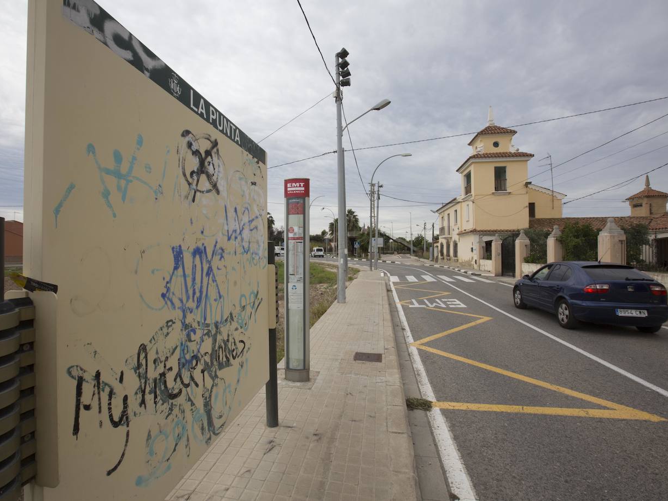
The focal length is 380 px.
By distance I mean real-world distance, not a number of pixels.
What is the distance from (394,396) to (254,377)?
7.36ft

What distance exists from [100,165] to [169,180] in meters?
0.42

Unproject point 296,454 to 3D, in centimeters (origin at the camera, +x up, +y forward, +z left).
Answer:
(-171, 318, 31)

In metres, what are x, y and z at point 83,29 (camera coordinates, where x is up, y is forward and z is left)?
(0.75, 1.27, 0.85)

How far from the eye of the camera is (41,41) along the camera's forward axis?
1.11m

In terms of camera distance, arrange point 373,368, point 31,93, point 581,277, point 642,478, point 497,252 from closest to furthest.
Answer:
point 31,93, point 642,478, point 373,368, point 581,277, point 497,252

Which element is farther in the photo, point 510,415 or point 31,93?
point 510,415

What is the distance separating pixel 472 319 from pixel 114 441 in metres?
9.58

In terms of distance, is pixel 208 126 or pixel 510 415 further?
pixel 510 415

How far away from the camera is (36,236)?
110 cm

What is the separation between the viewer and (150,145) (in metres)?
1.61

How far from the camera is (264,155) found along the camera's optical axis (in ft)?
10.3

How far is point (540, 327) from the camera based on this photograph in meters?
8.70

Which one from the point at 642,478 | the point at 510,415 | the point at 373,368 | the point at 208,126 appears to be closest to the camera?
the point at 208,126

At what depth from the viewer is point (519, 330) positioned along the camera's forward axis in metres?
8.45

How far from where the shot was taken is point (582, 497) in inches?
114

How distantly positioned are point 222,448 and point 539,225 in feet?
118

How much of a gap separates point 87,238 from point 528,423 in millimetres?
4457

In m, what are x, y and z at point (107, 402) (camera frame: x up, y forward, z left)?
(-0.55, 1.36, 0.82)

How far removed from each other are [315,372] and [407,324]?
4.61m

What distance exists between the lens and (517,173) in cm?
3355

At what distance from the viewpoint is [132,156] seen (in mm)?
1494

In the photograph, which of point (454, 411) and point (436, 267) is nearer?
point (454, 411)
